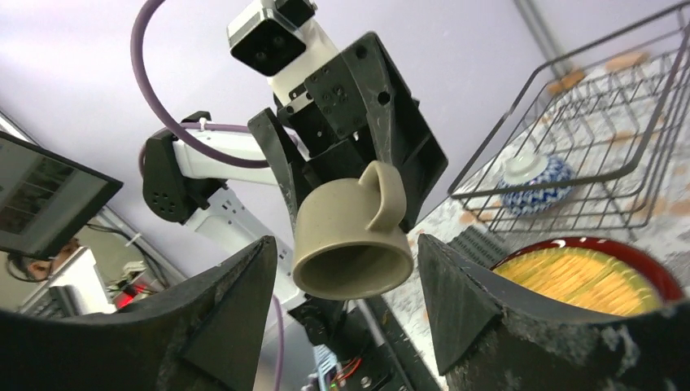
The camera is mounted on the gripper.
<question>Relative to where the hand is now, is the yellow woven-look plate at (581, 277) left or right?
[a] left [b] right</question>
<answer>b</answer>
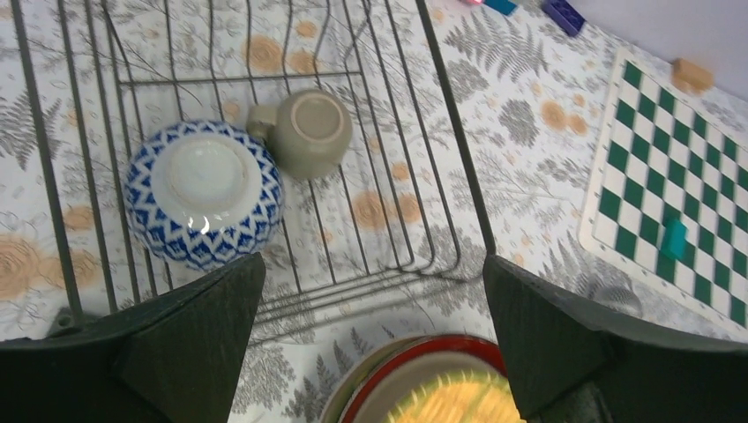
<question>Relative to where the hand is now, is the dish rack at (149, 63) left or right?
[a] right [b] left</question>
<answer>b</answer>
